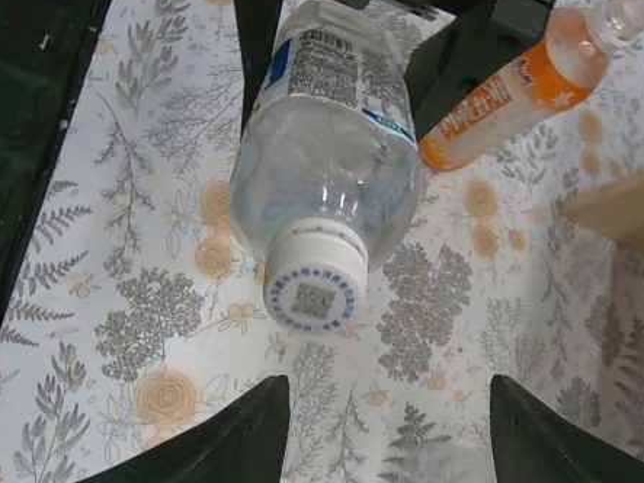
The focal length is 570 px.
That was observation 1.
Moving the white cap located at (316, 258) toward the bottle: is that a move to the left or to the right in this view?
right

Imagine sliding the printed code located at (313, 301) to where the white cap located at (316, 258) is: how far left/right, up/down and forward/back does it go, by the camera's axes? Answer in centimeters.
right by 0.2 cm, up by 1.1 cm and back by 0.7 cm

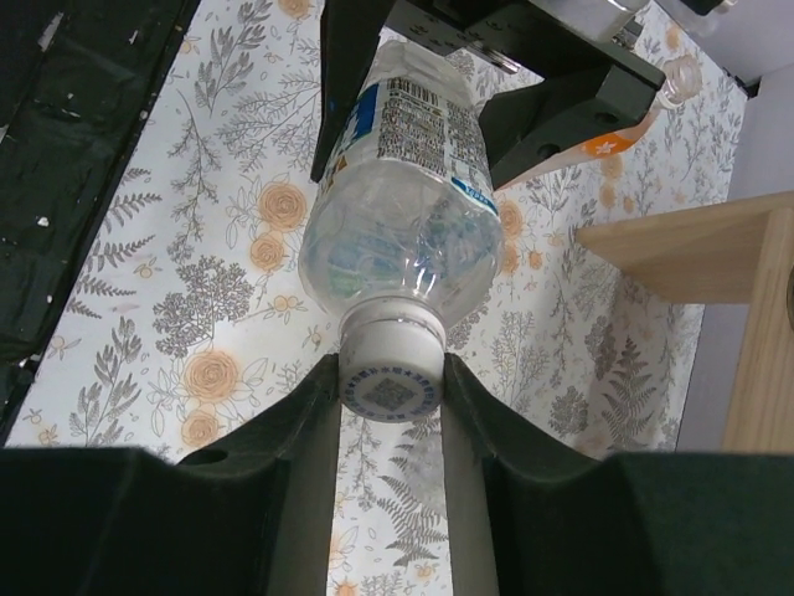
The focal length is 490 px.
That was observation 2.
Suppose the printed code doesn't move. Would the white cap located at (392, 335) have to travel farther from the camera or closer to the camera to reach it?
farther

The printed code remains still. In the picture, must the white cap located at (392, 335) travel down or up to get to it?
up

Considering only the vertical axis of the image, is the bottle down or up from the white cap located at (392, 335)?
up

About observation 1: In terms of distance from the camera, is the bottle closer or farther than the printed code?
farther

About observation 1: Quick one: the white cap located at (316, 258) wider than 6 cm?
no

